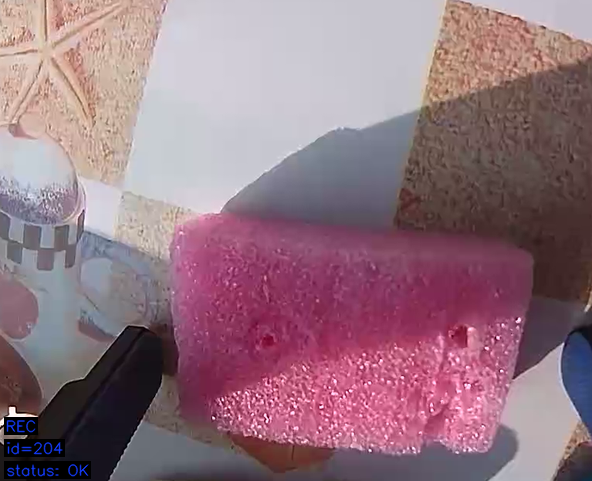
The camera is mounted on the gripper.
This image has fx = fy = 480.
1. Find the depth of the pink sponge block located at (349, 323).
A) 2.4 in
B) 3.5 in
B
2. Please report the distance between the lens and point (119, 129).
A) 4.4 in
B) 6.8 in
A
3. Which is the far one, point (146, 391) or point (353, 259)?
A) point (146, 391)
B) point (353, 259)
A
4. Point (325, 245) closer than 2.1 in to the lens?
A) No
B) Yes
A
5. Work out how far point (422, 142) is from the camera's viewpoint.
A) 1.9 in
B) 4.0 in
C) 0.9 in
B
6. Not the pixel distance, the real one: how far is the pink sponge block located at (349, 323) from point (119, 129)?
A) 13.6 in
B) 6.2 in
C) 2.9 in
C
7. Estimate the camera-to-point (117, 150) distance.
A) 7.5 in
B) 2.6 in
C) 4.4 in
C
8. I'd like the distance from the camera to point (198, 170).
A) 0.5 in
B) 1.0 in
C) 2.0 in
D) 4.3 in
D
